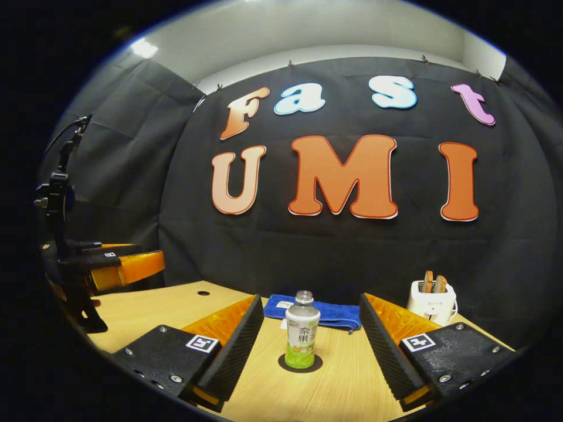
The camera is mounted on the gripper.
Prompt: In terms of depth, which comes first from the camera: the surface at (x=230, y=109) or the surface at (x=297, y=85)?
Response: The surface at (x=297, y=85)

Prompt: What is the distance between the camera and the surface at (x=307, y=312)?
Response: 253 millimetres

Prompt: Of the two, the surface at (x=343, y=340) and the surface at (x=241, y=213), which one is farther back?
Response: The surface at (x=241, y=213)

Prompt: Does the surface at (x=294, y=343) lie farther from the camera than the surface at (x=312, y=116)?
Response: Nope

Prompt: How far apart are the surface at (x=241, y=213) and the surface at (x=343, y=340) in real space, point to point?
Response: 604 millimetres

